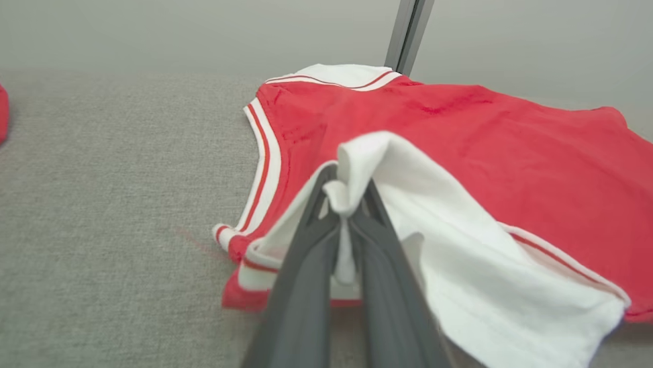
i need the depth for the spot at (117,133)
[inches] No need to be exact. 10 in
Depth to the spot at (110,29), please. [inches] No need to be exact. 22 in
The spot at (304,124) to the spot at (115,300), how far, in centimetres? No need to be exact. 17 cm
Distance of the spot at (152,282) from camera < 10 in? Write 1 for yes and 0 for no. 1
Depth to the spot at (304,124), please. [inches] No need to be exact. 10 in
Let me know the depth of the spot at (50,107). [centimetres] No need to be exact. 27 cm
